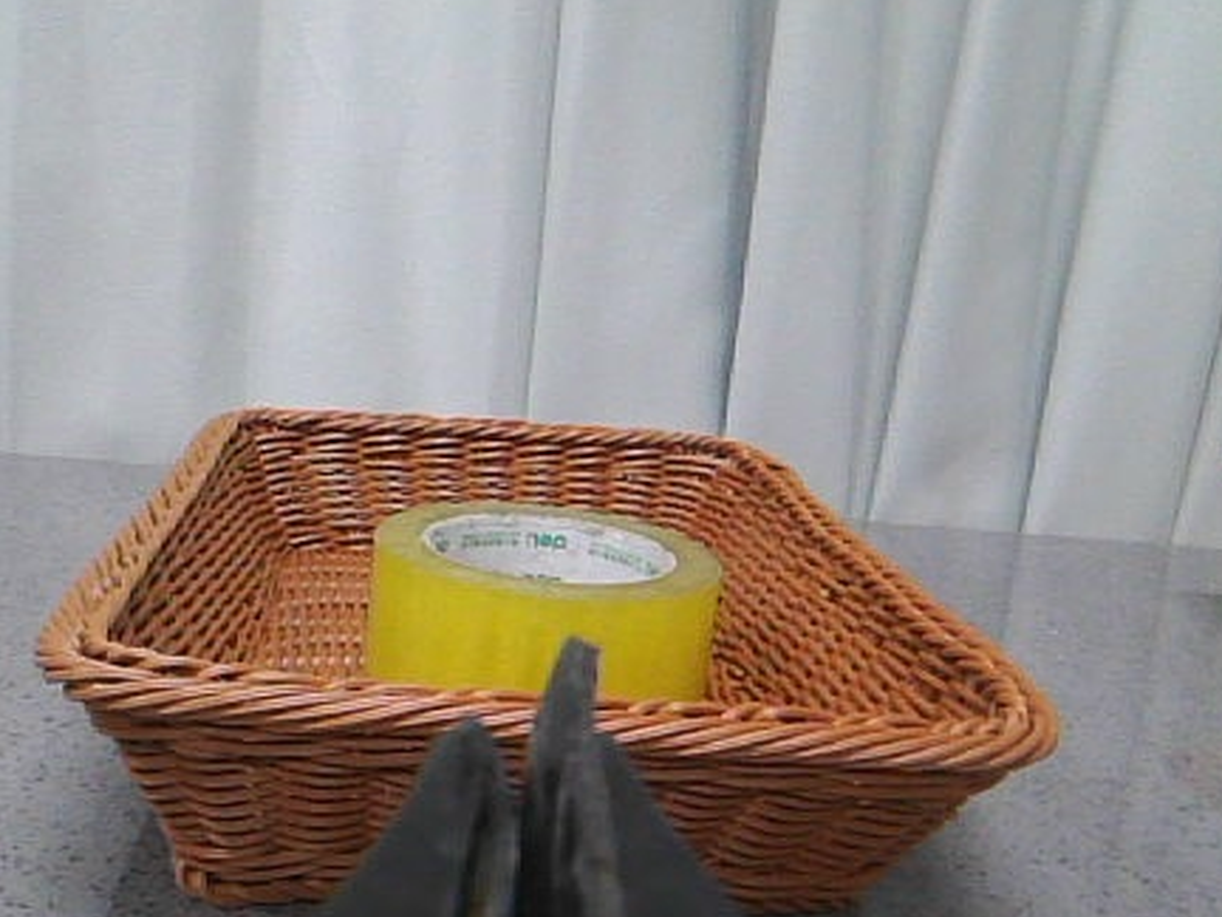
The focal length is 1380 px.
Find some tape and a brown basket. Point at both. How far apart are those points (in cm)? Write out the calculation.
Tape: at (485, 584), depth ~ 39.5 cm
Brown basket: at (830, 720), depth ~ 31.6 cm
Difference in the image plane ~ 8.6 cm
Depth difference = 39.5 - 31.6 = 7.9 cm
Total distance = sqrt(difference in the image plane**2 + depth difference**2) = sqrt(8.6**2 + 7.9**2) = 11.7 cm
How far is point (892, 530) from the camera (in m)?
0.81
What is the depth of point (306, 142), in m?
0.74
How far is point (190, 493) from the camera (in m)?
0.47
